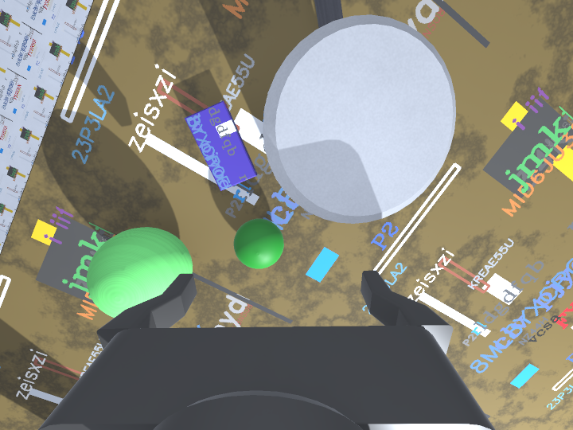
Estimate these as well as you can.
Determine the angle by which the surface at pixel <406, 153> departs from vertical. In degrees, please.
around 90 deg

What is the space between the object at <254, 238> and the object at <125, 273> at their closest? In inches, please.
around 1.3 in

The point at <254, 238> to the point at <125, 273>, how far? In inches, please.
around 3.2 in

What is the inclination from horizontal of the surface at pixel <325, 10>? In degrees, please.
around 0 deg

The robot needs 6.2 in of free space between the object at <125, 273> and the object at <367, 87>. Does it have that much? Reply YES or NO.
NO

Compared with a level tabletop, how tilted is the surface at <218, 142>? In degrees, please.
around 0 deg

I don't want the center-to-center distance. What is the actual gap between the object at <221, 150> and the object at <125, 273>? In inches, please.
around 1.9 in

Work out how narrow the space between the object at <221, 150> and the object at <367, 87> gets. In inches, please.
around 0.6 in

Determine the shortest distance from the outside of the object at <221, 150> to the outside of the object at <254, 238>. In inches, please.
around 1.2 in

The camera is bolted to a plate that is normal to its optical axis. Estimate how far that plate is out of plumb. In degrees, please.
around 74 deg

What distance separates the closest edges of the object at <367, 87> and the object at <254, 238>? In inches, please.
around 1.5 in

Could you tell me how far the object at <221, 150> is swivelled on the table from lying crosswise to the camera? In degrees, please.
around 68 deg

